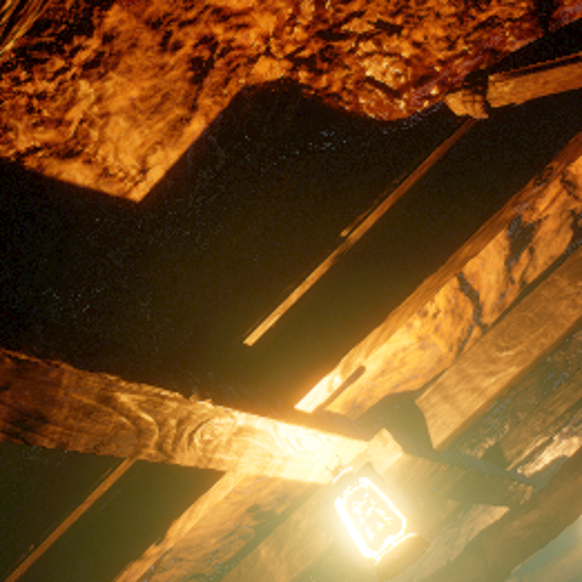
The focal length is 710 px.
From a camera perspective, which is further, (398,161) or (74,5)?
(398,161)

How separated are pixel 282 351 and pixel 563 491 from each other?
417 centimetres

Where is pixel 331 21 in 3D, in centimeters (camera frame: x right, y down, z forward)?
(11, -77, 198)

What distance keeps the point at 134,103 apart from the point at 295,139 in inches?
24.9

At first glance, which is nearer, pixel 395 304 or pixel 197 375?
pixel 197 375

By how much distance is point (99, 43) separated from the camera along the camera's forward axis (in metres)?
1.59

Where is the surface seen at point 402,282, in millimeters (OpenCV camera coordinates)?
(391, -42, 2614)

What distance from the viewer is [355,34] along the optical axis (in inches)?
79.0

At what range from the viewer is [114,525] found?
2.91 m

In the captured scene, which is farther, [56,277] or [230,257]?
[230,257]

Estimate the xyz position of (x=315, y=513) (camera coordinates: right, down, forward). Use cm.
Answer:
(13, 130, 434)

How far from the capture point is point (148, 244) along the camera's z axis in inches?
92.7

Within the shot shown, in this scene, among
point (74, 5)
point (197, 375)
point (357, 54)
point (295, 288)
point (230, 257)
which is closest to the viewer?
point (74, 5)

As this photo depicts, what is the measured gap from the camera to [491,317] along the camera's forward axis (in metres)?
4.19

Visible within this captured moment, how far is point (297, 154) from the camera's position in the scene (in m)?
2.45

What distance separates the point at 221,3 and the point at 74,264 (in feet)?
3.03

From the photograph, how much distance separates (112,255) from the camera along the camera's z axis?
7.48 ft

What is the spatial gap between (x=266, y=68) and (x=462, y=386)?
2592 mm

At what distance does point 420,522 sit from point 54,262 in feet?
15.1

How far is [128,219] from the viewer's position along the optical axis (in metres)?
2.21

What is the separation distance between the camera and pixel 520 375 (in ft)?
13.4

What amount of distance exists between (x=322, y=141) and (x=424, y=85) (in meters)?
0.37

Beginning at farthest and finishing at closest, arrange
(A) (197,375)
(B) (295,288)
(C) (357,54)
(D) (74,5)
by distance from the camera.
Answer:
(B) (295,288), (A) (197,375), (C) (357,54), (D) (74,5)
